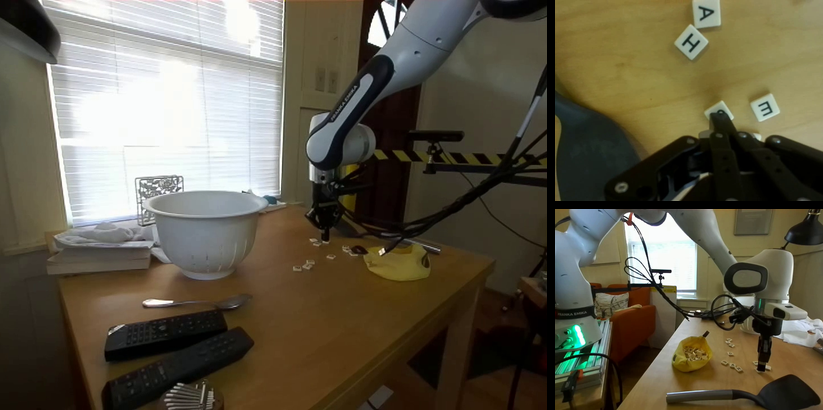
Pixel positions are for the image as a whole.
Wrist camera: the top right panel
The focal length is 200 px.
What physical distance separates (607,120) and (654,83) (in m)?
0.052

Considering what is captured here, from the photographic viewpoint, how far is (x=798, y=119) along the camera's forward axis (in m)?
0.175

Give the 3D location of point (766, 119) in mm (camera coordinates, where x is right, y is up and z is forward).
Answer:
(66, -16, 176)

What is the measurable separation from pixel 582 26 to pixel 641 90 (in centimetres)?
6.7

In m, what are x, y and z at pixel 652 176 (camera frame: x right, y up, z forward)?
(-0.016, -0.034, 0.091)

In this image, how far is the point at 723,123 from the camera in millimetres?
147

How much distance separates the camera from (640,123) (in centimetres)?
18.4

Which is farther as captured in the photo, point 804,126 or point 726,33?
point 804,126

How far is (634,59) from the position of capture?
163 mm

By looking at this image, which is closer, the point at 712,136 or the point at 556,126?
the point at 712,136

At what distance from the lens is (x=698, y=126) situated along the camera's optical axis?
0.182 meters

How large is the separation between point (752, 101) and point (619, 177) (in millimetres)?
120

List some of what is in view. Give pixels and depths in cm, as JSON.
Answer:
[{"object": "tile", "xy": [707, 13], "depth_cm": 14.4}]

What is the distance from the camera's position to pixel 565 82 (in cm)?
17.3

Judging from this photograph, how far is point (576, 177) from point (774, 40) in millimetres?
199

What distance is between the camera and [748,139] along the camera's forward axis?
0.409 feet

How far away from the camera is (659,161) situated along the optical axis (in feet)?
0.333

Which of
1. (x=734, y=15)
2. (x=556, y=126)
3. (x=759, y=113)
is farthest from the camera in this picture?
(x=556, y=126)
